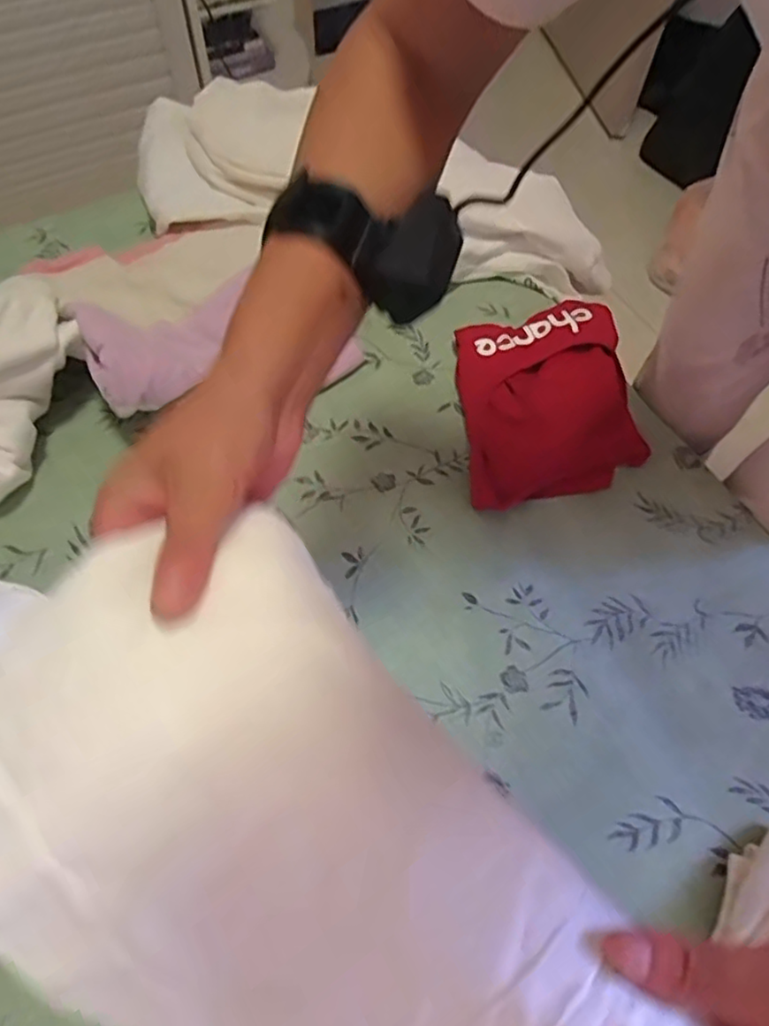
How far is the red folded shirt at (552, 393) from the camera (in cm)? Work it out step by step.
Edge pixels: (540, 311), (587, 493)
Physical size ≈ 20.5 cm
Size in the image = √((587 - 540)² + (493 - 311)²) = 188 px
Focal length ≈ 640 px
Distance from the camera = focal length · physical size / size in the image = 640 · 20.5 / 188 = 69.8 cm
